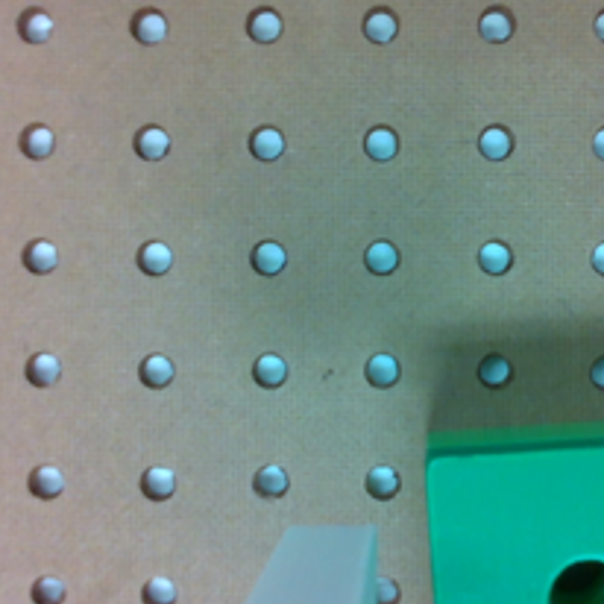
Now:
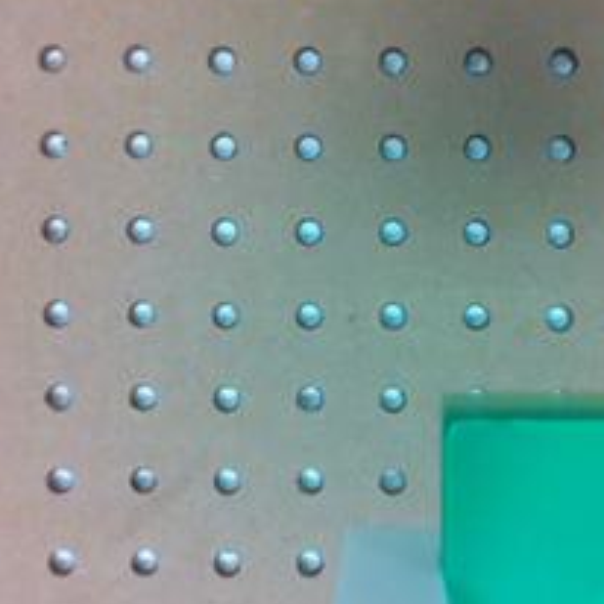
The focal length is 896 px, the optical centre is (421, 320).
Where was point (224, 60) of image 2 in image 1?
[152, 25]
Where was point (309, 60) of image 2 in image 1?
[267, 24]
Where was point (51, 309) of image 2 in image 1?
out of view
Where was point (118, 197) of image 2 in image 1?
[11, 212]
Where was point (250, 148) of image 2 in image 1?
[188, 144]
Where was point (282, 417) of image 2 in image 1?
[234, 507]
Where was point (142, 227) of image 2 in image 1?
[43, 252]
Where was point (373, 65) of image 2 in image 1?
[354, 31]
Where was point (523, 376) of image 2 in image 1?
hidden
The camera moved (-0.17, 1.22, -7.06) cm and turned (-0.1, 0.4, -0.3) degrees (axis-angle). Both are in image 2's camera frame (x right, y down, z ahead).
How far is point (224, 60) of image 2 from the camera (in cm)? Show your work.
In image 1: (152, 25)
Lens distortion: small
Without the rotation = (152, 25) rotated by (0.1, -0.4, 0.3) degrees = (147, 21)
Parallax in x = 147 - 224 = -77 px
Pixels from centre = 147 - 421 = -274 px
Depth = (focal length * move right - pixels from centre * move ahead) / parallax = (896 * (-0.17) - (-274) * (-7.06)) / (-77) = (-152.32 - 1934.44) / (-77) = -2086.76 / (-77) = 27.1 cm
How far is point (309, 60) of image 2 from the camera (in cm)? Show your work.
In image 1: (267, 24)
Lens distortion: small
Without the rotation = (267, 24) rotated by (0.1, -0.4, 0.3) degrees = (262, 21)
Parallax in x = 262 - 309 = -47 px
Pixels from centre = 262 - 421 = -159 px
Depth = (focal length * move right - pixels from centre * move ahead) / parallax = (896 * (-0.17) - (-159) * (-7.06)) / (-47) = (-152.32 - 1122.54) / (-47) = -1274.86 / (-47) = 27.1 cm
